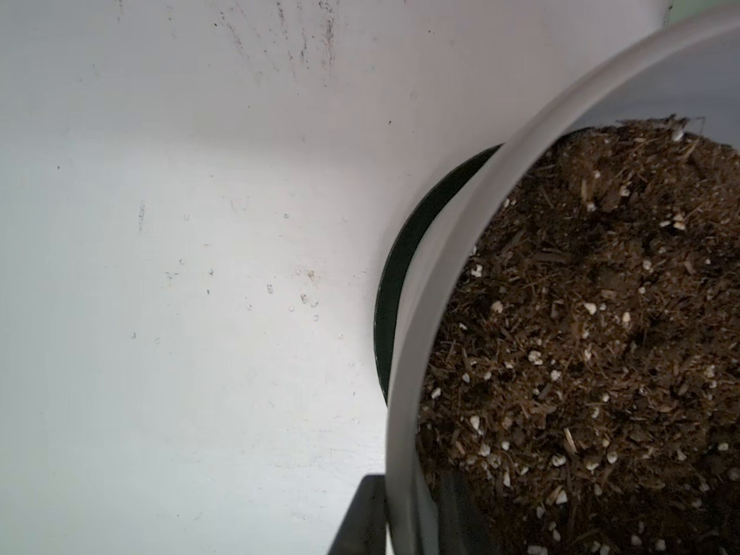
**What advance is still needed to bring the fingertips level with the soil at (627, 396)? Reply in plain English.**
That'd be 4.5 cm.

**Must the jaws be moved left so they line up with the soil at (627, 396)? Return a boolean.**
false

